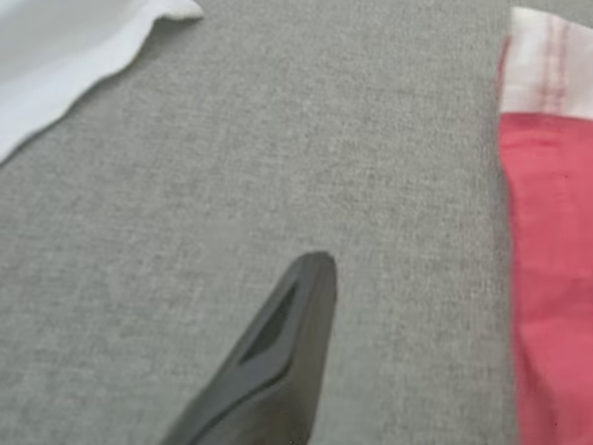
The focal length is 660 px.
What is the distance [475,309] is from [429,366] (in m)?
0.018

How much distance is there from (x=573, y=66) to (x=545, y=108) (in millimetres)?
17

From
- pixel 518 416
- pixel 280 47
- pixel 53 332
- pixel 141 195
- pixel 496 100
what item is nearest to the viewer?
pixel 518 416

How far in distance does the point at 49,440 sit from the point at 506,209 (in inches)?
4.36

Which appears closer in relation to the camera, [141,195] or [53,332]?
[53,332]

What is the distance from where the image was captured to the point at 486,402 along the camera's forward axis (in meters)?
0.127

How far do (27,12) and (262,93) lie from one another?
6.9 cm

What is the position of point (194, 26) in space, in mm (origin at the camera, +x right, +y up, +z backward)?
(-33, 66, -233)

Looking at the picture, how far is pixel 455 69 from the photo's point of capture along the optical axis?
211 millimetres

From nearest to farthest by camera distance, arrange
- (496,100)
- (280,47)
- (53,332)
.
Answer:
1. (53,332)
2. (496,100)
3. (280,47)

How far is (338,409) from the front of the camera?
0.129 meters

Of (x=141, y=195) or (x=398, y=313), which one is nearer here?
(x=398, y=313)

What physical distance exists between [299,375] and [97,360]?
6.7cm

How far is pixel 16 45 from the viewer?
20.4cm

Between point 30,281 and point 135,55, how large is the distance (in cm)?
8.4

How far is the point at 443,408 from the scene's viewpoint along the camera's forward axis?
0.127 m

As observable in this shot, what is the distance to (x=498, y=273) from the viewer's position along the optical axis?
0.488ft

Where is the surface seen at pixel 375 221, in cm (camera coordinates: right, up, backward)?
(2.0, 0.0, -16.2)

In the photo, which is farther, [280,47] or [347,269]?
[280,47]

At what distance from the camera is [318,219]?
0.536 feet

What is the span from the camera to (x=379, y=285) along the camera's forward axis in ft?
0.487

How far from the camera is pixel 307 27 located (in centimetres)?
23.2

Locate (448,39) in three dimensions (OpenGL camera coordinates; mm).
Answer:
(53, 65, -227)
